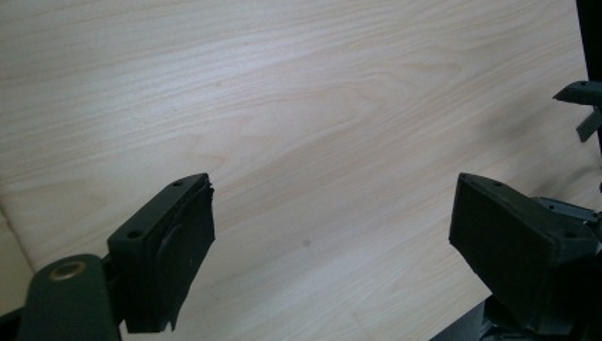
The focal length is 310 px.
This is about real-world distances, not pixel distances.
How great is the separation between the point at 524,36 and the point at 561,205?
0.188 m

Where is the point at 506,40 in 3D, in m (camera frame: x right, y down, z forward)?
(0.214, -0.134, 0.316)

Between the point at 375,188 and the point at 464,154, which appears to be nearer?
the point at 375,188

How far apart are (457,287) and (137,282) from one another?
0.329m

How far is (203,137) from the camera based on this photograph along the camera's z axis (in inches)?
8.46

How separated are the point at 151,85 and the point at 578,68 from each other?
460 mm

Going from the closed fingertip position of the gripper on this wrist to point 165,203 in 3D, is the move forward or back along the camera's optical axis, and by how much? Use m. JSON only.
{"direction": "back", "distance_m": 0.035}

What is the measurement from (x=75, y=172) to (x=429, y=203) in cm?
28.4

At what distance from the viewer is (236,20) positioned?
217 millimetres

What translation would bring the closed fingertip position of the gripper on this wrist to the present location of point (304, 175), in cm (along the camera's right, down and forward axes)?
(-0.7, -0.2, 13.1)

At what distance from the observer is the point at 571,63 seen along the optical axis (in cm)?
35.6

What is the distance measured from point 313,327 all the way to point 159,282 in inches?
8.58

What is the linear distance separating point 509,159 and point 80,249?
0.394 m

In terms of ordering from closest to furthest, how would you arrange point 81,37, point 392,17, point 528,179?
point 81,37 → point 392,17 → point 528,179

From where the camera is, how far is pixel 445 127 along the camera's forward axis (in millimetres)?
293

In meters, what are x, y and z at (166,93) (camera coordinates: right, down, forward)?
(-0.089, -0.051, 0.205)

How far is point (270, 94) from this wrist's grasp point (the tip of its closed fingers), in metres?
0.137

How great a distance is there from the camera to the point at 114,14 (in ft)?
0.628

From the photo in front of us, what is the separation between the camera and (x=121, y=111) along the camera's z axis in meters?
0.196

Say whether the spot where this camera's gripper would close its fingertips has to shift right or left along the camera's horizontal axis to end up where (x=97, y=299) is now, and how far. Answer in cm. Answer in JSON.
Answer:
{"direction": "left", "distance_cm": 4.7}

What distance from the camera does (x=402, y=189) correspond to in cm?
27.9

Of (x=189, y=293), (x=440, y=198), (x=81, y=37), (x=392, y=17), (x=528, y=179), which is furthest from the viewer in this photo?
(x=528, y=179)

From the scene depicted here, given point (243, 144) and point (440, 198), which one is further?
point (440, 198)

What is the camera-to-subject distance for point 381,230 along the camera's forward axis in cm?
27.3

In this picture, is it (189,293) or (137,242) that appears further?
(189,293)

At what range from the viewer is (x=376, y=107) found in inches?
10.39

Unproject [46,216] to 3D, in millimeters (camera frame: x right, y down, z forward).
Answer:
(-154, 28, 185)
